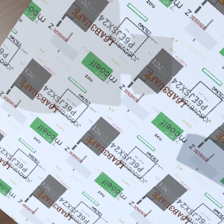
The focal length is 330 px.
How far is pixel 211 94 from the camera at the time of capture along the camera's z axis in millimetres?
201

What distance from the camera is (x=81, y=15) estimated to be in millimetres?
197

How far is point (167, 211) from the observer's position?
0.750ft

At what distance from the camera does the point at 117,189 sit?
0.229 meters

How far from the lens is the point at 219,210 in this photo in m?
0.223

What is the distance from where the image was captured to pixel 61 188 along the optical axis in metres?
0.235

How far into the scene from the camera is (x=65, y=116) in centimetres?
21.8

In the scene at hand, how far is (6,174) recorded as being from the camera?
23.8 centimetres
